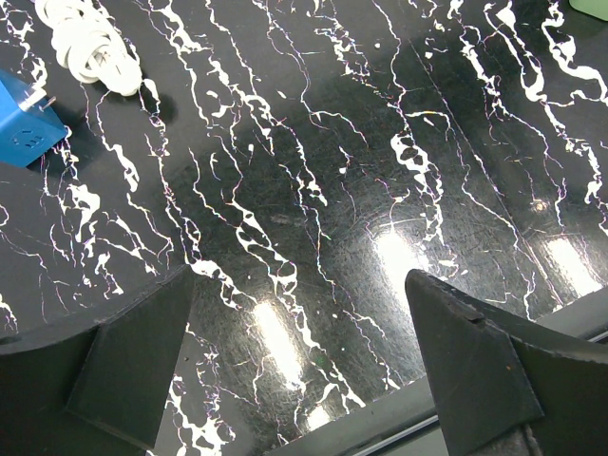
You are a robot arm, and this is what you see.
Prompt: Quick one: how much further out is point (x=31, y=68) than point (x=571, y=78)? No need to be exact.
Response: Roughly 52 mm.

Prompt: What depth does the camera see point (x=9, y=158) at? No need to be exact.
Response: Roughly 347 mm from the viewpoint.

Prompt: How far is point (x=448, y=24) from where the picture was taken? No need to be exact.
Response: Looks like 347 mm.

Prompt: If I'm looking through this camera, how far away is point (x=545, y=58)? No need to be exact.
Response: Roughly 335 mm from the viewpoint.

